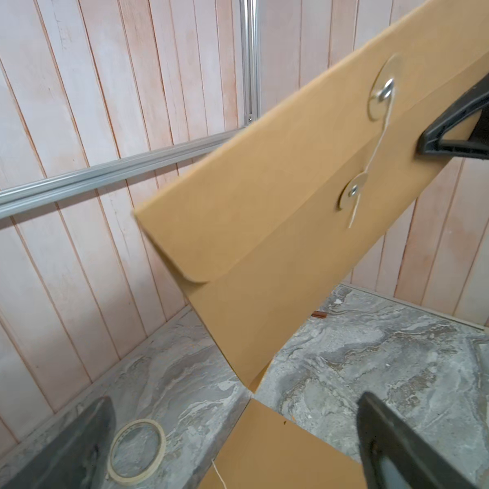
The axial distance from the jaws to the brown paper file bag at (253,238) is 3.3 cm.
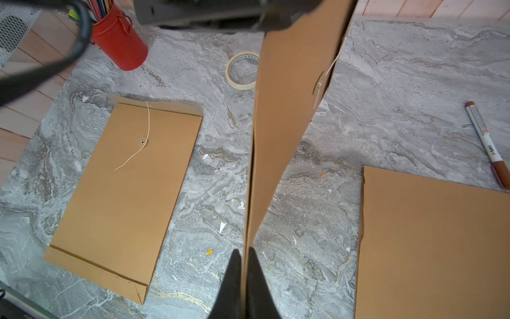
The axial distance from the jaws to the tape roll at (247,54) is 42.2 cm.
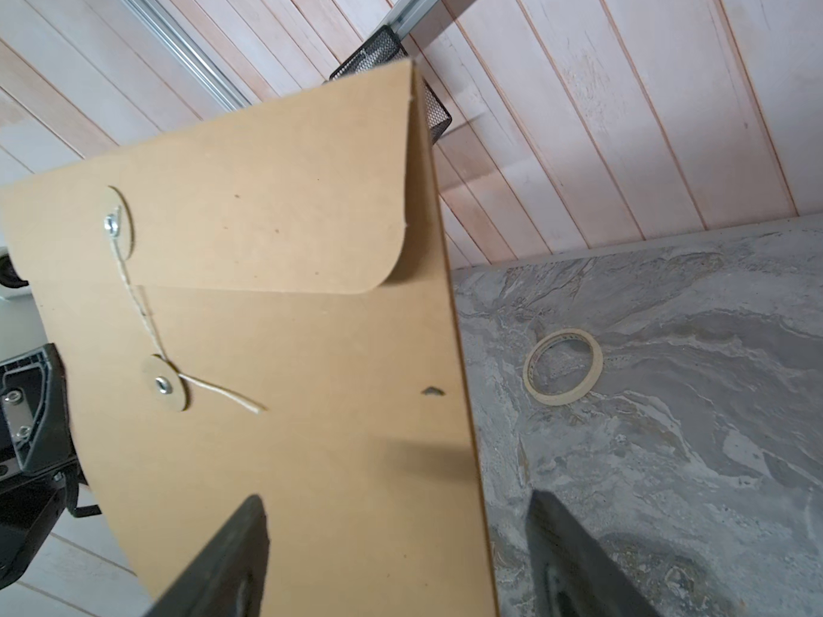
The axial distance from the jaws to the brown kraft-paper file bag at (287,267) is 3.2 cm.
